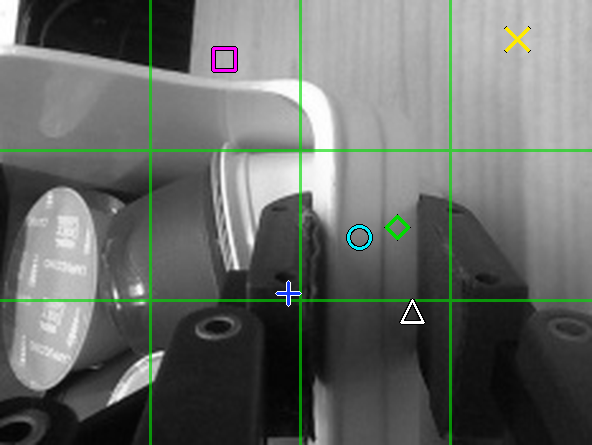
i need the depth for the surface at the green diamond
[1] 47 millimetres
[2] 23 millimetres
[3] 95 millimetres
[3] 95 millimetres

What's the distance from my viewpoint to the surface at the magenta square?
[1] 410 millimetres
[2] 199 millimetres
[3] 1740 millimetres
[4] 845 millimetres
[1] 410 millimetres

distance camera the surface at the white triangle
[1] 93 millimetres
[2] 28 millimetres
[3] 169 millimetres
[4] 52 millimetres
[1] 93 millimetres

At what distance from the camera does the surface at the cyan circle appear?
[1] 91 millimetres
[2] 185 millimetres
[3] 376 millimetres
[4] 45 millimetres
[1] 91 millimetres

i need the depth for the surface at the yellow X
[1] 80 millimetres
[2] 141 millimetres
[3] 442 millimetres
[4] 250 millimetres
[2] 141 millimetres

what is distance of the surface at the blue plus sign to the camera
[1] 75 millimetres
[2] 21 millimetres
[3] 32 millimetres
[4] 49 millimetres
[1] 75 millimetres

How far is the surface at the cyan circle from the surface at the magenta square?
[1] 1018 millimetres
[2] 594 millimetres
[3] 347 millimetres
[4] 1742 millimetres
[3] 347 millimetres

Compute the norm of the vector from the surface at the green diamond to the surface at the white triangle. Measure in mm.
15 millimetres.

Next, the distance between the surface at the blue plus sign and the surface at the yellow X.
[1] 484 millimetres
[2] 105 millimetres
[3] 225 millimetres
[2] 105 millimetres

